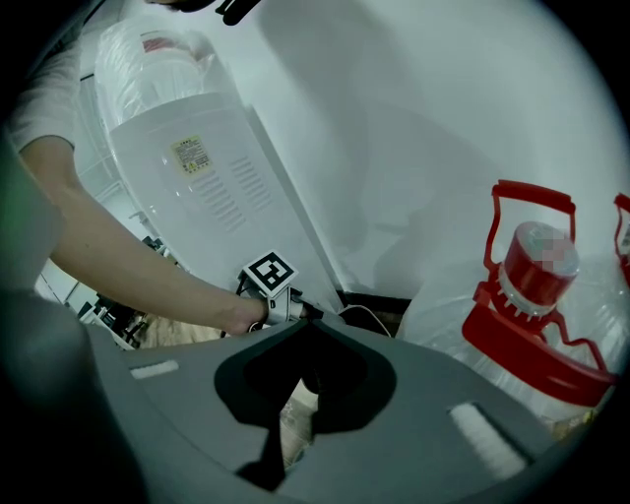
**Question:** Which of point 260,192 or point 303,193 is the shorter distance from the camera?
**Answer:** point 260,192

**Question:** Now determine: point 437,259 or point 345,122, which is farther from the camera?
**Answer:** point 437,259

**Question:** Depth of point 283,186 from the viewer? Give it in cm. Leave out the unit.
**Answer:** 33.4

